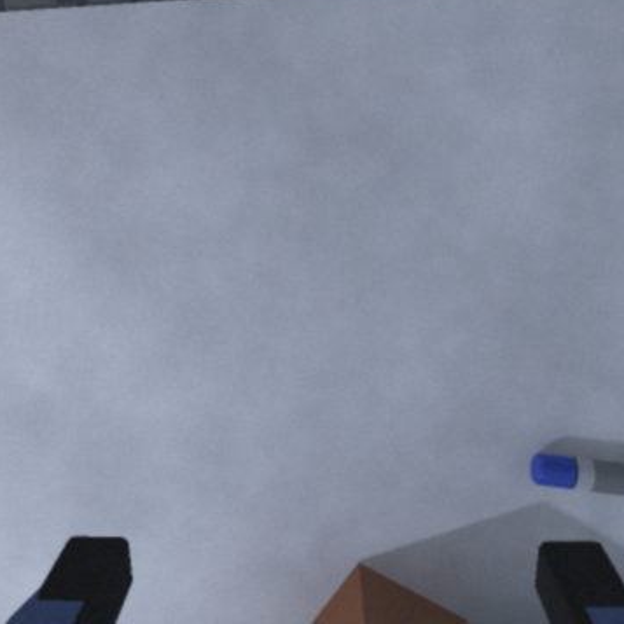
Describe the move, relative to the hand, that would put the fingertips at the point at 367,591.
You'd move 0.5 inches to the right, 4.1 inches down and 4.5 inches forward.
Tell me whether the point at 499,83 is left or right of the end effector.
That's right.
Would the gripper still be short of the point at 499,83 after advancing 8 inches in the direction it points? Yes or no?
No.
